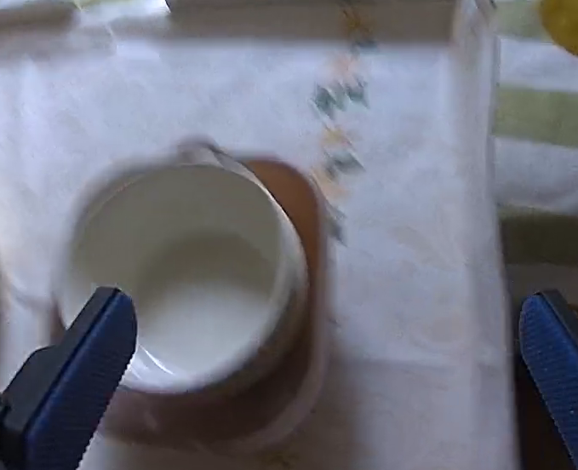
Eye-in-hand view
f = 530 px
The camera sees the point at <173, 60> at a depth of 38.9 centimeters.
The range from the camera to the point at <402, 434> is 25.0 centimeters.
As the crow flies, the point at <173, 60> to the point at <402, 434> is 31.4 centimeters.
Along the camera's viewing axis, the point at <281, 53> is 36.7 centimeters out.
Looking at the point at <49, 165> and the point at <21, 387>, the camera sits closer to the point at <21, 387>.
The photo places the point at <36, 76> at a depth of 42.8 centimeters.
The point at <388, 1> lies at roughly 35.1 centimeters from the camera.
